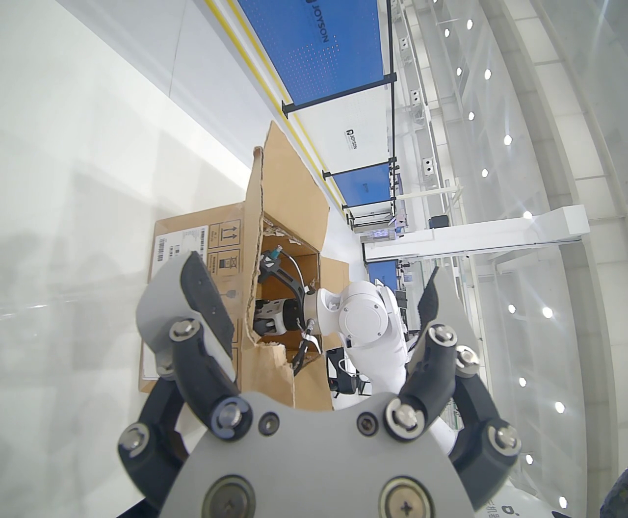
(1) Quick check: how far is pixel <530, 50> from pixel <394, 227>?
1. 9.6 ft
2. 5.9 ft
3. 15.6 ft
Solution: 3
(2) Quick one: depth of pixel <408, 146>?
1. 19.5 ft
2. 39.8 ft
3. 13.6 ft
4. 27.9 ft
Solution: 1
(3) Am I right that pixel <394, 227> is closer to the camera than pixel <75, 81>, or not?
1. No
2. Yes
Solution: 1
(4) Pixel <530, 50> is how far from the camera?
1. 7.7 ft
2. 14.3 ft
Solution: 2
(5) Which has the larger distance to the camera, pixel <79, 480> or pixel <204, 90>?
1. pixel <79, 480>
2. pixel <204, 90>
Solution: 2
